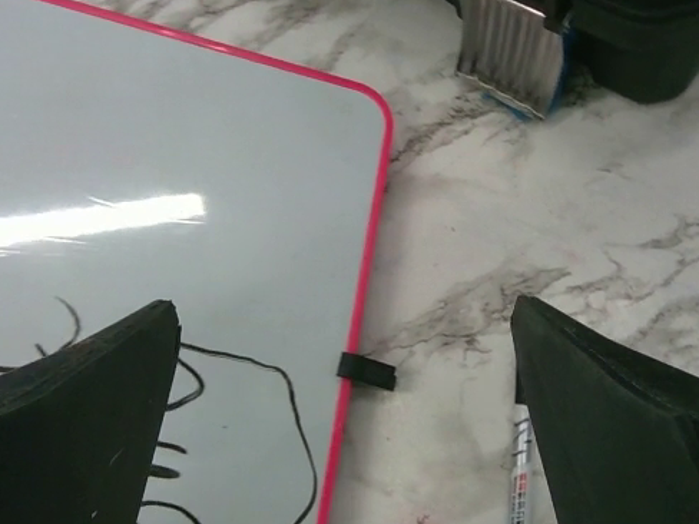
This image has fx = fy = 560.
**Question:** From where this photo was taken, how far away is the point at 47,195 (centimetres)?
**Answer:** 28

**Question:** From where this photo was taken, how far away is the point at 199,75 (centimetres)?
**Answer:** 31

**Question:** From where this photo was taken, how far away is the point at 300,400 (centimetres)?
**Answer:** 29

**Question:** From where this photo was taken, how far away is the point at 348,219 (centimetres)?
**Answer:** 32

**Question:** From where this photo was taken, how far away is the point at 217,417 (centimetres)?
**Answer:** 28

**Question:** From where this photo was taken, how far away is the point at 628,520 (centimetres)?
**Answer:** 9

